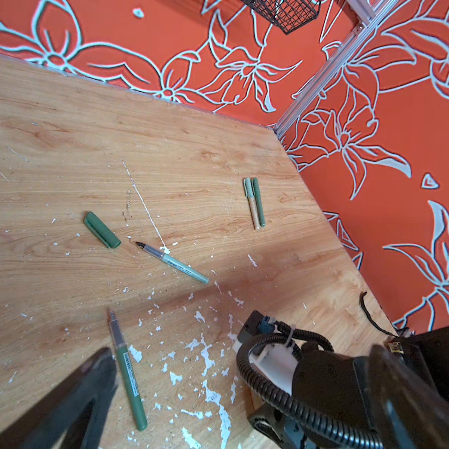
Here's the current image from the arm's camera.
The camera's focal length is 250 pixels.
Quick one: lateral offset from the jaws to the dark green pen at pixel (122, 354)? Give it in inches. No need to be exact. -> left by 5 inches
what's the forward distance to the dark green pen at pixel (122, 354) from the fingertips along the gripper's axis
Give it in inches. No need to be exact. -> 5 inches
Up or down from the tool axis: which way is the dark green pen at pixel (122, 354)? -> down
